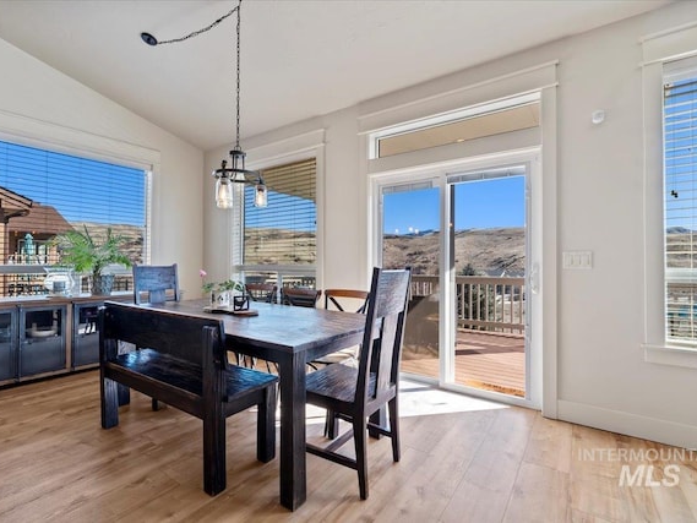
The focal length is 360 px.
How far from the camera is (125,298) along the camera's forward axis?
3690mm

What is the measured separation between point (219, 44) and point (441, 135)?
207cm

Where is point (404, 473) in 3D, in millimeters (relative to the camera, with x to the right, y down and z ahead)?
(296, 1124, 1905)

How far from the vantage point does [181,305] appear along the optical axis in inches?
108

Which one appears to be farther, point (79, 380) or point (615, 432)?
point (79, 380)

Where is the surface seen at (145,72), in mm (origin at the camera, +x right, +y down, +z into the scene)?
(-2029, -1880, 3492)

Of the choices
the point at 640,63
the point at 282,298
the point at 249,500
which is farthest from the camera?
the point at 282,298

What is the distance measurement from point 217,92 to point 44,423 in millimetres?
3217

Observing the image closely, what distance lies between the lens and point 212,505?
1.63 m

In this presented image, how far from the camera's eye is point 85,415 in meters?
2.50

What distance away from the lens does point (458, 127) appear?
10.3 ft

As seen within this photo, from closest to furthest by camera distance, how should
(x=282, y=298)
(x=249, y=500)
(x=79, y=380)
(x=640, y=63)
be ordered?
(x=249, y=500) < (x=640, y=63) < (x=79, y=380) < (x=282, y=298)

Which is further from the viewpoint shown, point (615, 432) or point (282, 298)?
point (282, 298)

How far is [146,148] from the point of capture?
4374 mm

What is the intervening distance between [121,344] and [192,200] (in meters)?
2.75

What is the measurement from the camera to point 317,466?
1976 mm

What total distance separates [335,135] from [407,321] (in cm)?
205

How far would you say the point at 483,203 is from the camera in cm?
304

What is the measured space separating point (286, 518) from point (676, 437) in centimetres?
235

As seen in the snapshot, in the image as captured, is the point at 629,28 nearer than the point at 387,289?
No

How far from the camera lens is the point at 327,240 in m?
3.81

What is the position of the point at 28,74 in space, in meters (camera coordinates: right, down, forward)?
(-3.19, -1.87, 3.45)

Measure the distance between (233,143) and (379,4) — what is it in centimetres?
284
